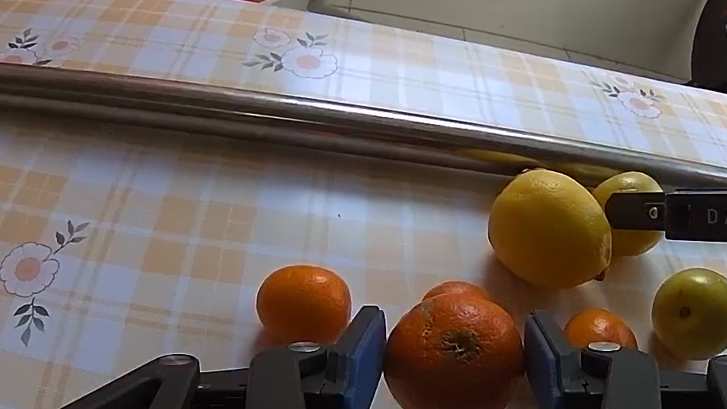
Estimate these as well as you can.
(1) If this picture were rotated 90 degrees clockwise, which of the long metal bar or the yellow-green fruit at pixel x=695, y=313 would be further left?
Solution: The yellow-green fruit.
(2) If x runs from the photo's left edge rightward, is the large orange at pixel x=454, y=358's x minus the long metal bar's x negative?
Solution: No.
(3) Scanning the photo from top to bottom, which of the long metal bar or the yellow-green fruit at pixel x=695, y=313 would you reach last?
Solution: The yellow-green fruit.
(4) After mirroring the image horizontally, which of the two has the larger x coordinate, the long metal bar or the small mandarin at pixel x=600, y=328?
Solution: The long metal bar.
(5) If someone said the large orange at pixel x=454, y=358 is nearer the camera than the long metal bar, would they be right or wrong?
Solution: Right.
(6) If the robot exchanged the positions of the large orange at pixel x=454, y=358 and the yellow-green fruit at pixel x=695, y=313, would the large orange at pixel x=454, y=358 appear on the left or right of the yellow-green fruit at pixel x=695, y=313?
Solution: Right.
